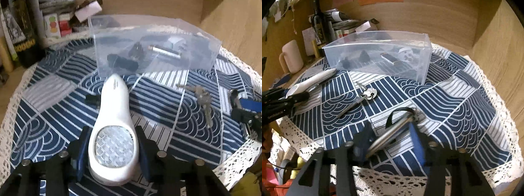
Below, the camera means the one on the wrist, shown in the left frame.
width of the lint remover near 113,135 (inches)?
=> My estimate is 1.3 inches.
How far into the scene is the lint remover near 113,135, counting from the camera (inches)?
=> The lint remover near 113,135 sits about 3.8 inches away.
